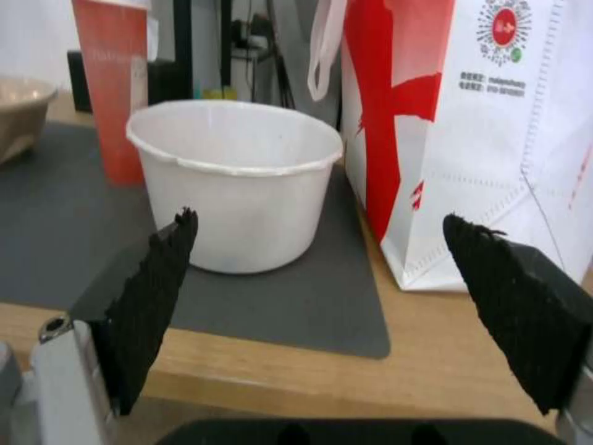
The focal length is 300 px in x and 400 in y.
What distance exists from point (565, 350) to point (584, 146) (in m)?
0.27

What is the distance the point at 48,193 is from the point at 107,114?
101 mm

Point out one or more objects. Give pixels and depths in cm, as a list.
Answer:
- red cup (110, 87): 36.4 cm
- red-and-white takeout bag (469, 136): 25.5 cm
- white bowl (238, 182): 24.1 cm

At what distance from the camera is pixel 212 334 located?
230 millimetres

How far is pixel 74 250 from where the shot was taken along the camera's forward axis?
304 millimetres

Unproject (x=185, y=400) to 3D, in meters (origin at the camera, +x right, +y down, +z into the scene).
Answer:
(-0.078, 0.095, 0.209)

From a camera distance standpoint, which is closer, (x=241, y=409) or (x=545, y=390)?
(x=545, y=390)

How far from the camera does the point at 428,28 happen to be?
236 millimetres

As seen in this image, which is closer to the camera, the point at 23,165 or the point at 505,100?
the point at 505,100

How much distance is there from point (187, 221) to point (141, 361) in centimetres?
4.3

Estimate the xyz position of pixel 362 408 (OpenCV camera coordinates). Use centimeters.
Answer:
(4.6, 9.7, 20.6)

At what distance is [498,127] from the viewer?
25.3cm

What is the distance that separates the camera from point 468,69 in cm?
23.7

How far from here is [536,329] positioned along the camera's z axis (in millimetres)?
80

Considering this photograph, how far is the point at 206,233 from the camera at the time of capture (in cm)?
26.3

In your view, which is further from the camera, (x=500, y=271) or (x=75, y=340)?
(x=500, y=271)

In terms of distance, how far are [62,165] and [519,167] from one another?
552 millimetres

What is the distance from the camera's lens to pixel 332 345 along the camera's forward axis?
0.778 feet
